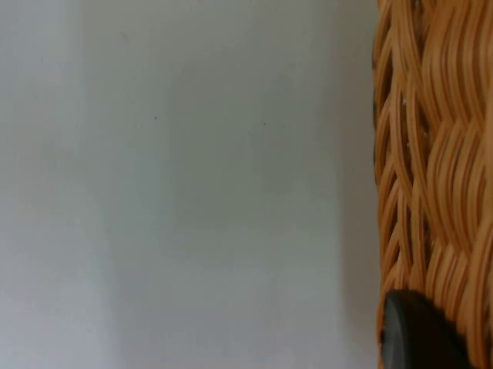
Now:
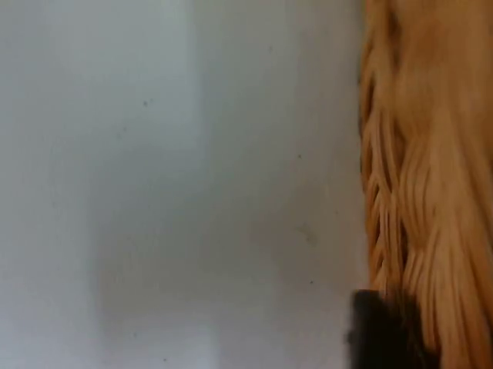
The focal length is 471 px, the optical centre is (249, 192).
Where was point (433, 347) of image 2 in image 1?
on the gripper
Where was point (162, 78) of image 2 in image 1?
out of view
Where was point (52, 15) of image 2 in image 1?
out of view
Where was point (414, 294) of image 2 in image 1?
on the gripper
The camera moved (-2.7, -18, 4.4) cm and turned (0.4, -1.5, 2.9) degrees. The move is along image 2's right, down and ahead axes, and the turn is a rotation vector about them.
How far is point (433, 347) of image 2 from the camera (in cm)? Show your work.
Same point in image 1: it moves with the camera, so can't triangulate
Estimated depth ≈ 10.5 cm
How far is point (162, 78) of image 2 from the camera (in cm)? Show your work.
Same point in image 1: out of view, so can't triangulate
Estimated depth ≈ 12.1 cm
